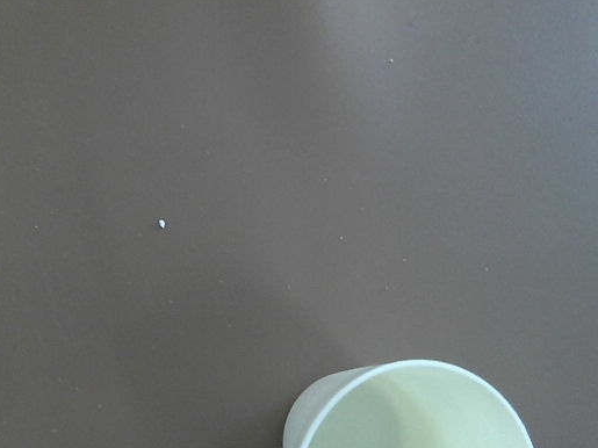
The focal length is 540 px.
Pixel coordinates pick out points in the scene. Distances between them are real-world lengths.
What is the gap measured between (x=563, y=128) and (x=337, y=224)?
13.2 centimetres

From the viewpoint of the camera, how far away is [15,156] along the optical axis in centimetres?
23.2

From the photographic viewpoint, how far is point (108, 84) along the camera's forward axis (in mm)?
246

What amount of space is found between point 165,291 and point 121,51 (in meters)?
0.113

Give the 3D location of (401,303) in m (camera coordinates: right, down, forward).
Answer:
(0.047, 0.037, 0.250)

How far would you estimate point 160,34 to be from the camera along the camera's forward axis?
0.836 ft

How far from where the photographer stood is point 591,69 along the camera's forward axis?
0.295 m

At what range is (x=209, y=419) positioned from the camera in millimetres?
225

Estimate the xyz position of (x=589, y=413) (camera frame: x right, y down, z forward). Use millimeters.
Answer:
(138, 90, 256)

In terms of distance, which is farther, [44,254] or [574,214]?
[574,214]

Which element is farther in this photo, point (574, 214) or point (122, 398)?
point (574, 214)

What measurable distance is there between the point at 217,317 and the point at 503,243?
5.59 inches

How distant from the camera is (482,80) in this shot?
0.922 ft

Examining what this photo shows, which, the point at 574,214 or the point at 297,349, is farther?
the point at 574,214

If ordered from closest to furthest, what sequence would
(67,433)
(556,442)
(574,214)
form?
(67,433) < (556,442) < (574,214)

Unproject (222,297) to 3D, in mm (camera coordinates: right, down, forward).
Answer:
(-34, 33, 236)

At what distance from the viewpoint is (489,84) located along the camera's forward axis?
0.924 ft

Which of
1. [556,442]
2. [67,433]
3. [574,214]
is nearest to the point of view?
[67,433]

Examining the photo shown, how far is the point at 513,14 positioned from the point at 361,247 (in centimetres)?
15.3

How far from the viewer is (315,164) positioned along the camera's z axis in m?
0.256

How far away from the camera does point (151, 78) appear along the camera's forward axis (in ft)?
0.820

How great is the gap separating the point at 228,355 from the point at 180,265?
1.76 inches

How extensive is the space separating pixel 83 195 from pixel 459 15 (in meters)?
0.207
